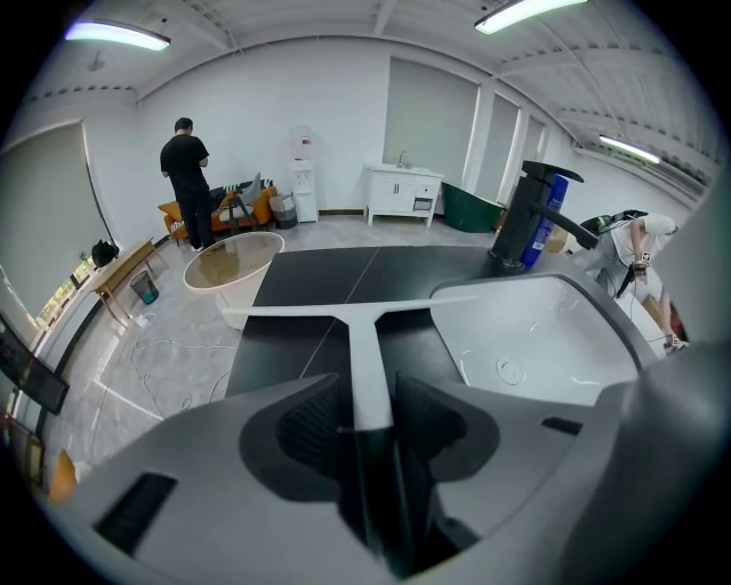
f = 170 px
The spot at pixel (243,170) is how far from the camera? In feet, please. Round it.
6 ft
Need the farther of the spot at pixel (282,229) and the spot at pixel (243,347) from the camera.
The spot at pixel (282,229)
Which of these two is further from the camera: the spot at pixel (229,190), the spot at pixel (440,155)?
The spot at pixel (440,155)
